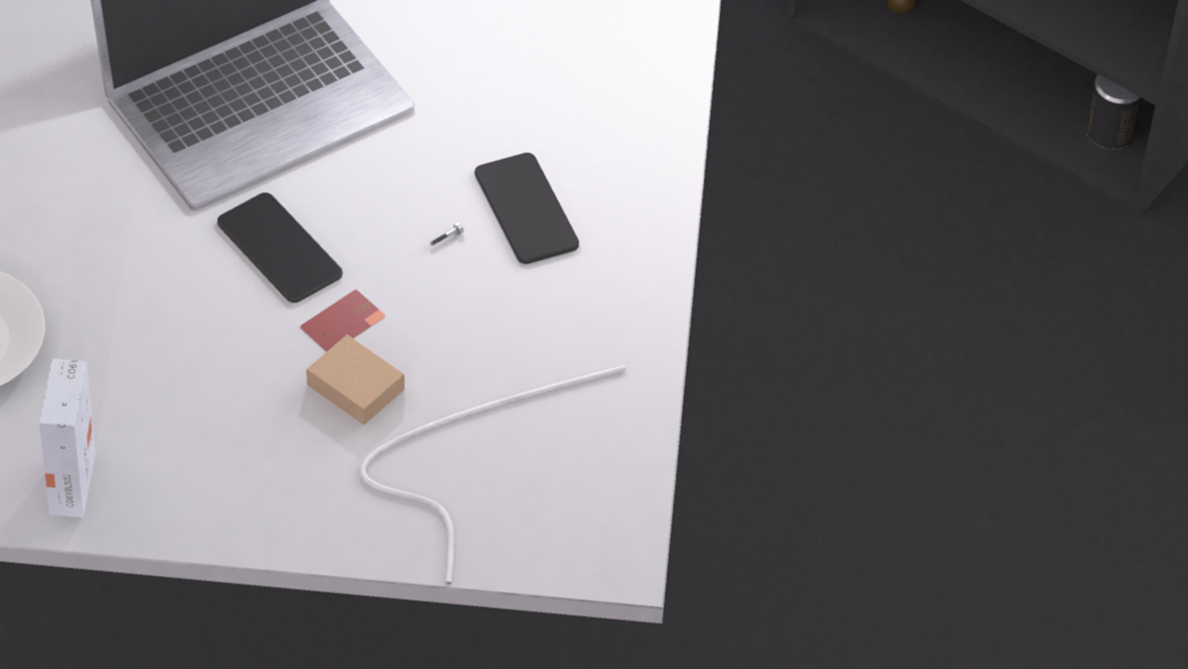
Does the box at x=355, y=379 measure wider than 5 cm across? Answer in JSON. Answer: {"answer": true}
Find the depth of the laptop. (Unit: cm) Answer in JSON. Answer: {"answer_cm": 480}
